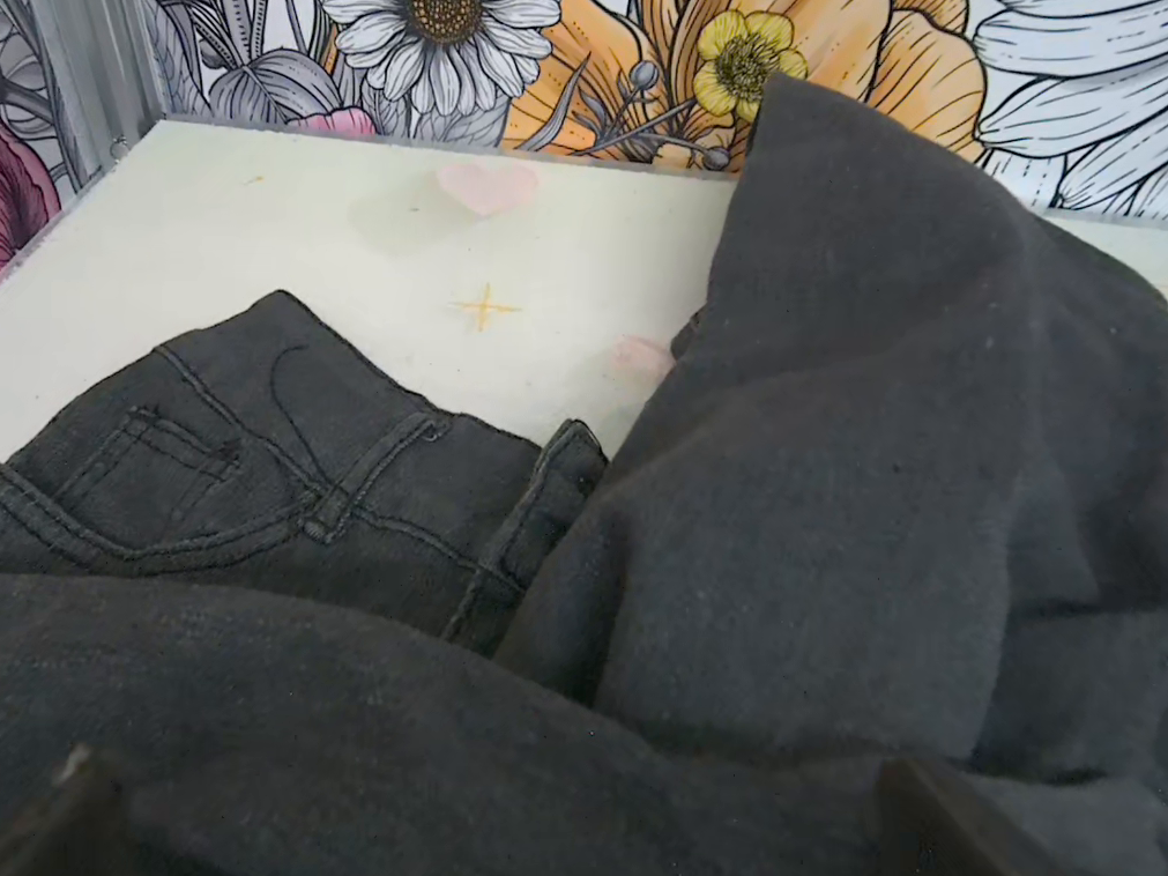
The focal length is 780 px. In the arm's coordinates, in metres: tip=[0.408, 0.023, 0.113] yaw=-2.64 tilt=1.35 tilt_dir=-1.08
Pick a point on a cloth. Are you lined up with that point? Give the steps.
Cloth: pixel (496, 699)
Going straight down, the gripper lands at: (491, 855)
Error right in the image ≈ 0.000 m
Error up in the image ≈ 0.021 m
Image right, in the arm's axes = (cos(yaw), sin(yaw)) = (cos(-2.64), sin(-2.64)) = (-0.877, -0.481)
Image up, in the arm's axes = (-sin(yaw), cos(yaw)) = (0.481, -0.877)
Move = error right · image right + error up · image up = 0.000 · (-0.877, -0.481) + 0.021 · (0.481, -0.877) = (0.010, -0.018) m
Goal = tip + move = (0.408, 0.023) + (0.010, -0.018) = (0.418, 0.005) m
Length of the move = √(0.010² + (-0.018)²) = 0.021 m
Lined up (within 0.02 m)? 0.021 ≥ 0.02, so no
